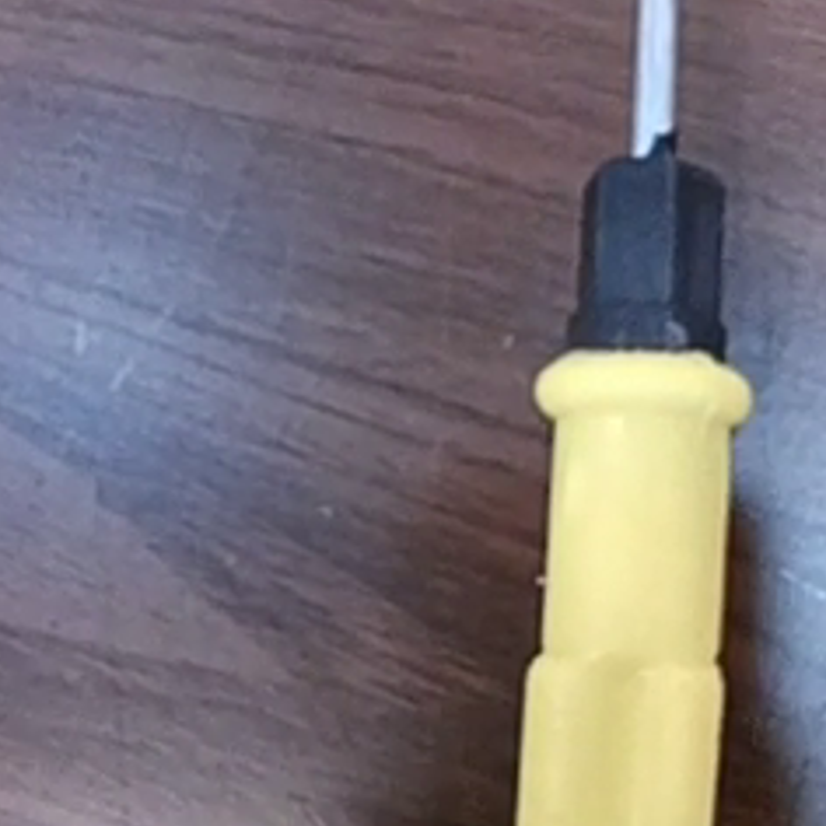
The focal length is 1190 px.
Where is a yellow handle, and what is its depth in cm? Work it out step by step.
Location: (624, 684)
Endpoints: (520, 794), (712, 806)
Size in pixels = sqrt((712 - 520)^2 + (806 - 794)^2) = 192 px
Real size: about 1.6 cm
Depth = focal length * real size / size in pixels = 1190 * 1.6 / 192 = 9.9 cm
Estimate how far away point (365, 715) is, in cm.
11.5
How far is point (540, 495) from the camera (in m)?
0.11
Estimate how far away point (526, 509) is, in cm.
11.5
